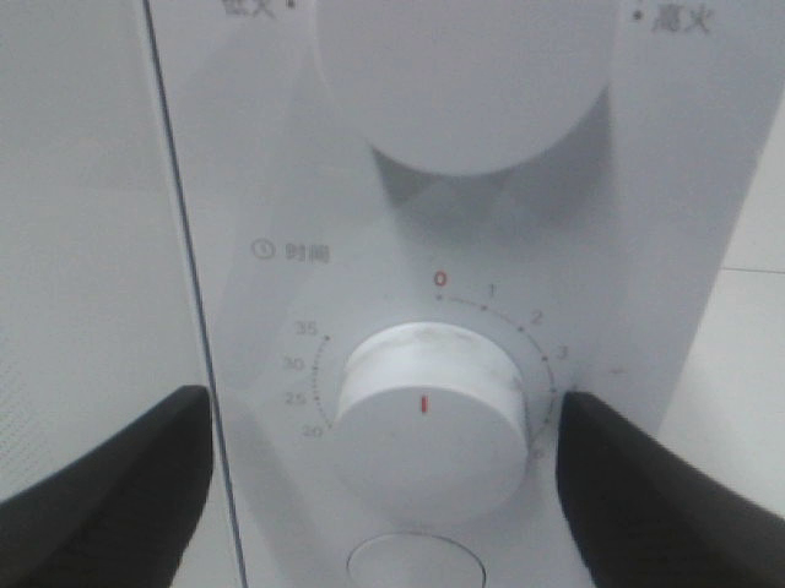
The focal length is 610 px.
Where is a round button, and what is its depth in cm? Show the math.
Pixel: (417, 566)
Endpoints: (348, 560), (478, 560)
Apparent span = 478 - 348 = 130 px
Real span ≈ 3.2 cm
Depth = focal length × real span / apparent span = 610 × 3.2 / 130 = 15.0 cm
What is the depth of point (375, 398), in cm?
10.2
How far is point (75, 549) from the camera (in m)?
0.067
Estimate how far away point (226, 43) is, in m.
0.087
